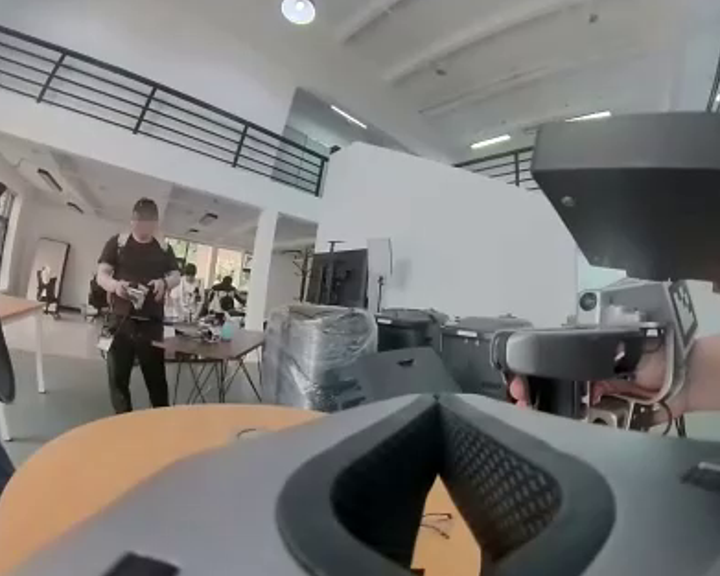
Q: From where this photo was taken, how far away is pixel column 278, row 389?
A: 186.1 centimeters
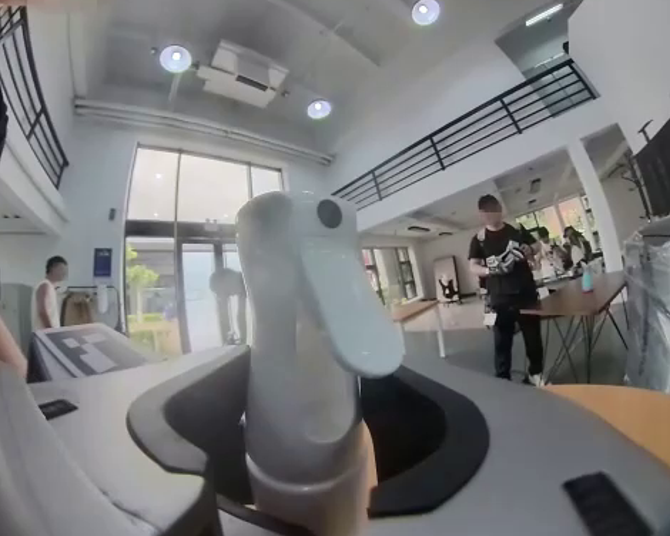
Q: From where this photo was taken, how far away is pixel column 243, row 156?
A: 449.0 centimeters
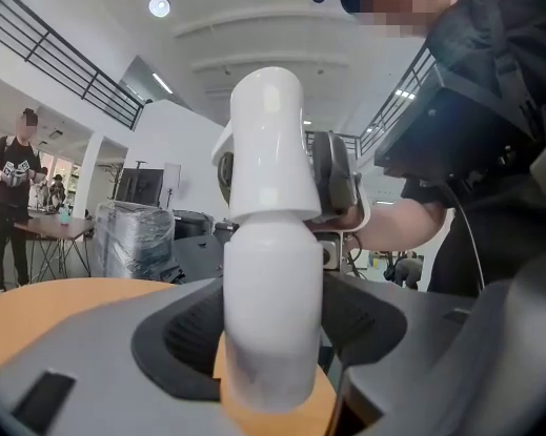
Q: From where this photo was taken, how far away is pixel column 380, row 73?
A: 334.3 centimeters
